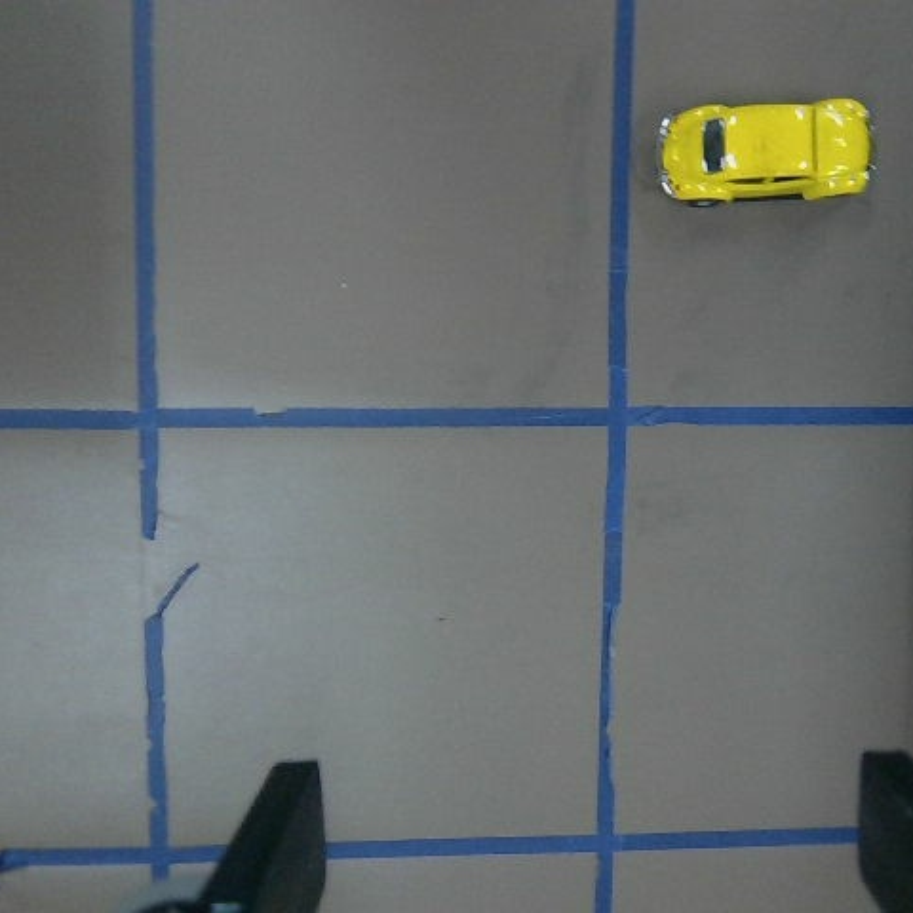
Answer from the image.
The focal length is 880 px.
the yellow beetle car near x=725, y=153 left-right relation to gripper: right
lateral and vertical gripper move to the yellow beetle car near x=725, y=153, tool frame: right 9.0 cm, up 18.3 cm
